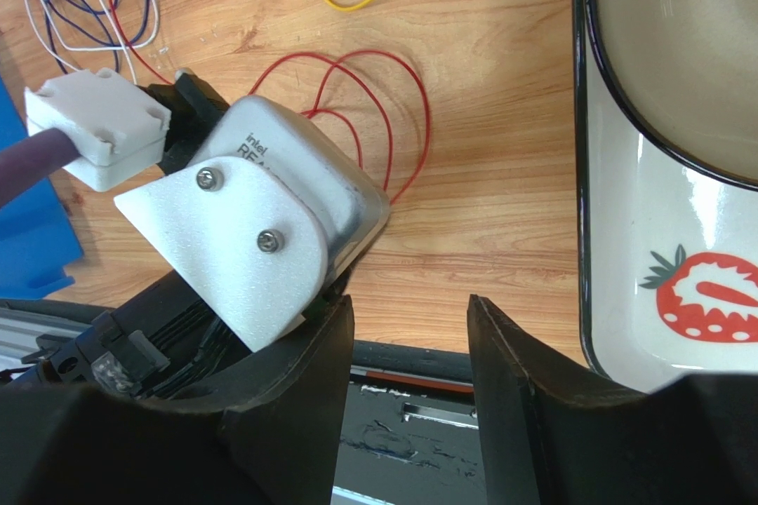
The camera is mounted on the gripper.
If something struck the white strawberry-print tray @ <727, 210> on its right as seen in the photo, would the white strawberry-print tray @ <727, 210> move toward the middle or the edge of the frame? The middle.
Scanning sideways across the image, starting from which edge, left or right, would the beige dish @ <727, 84> turn up sooner? Right.
Does moving the white strawberry-print tray @ <727, 210> to the image centre require increasing its x-coordinate? No.
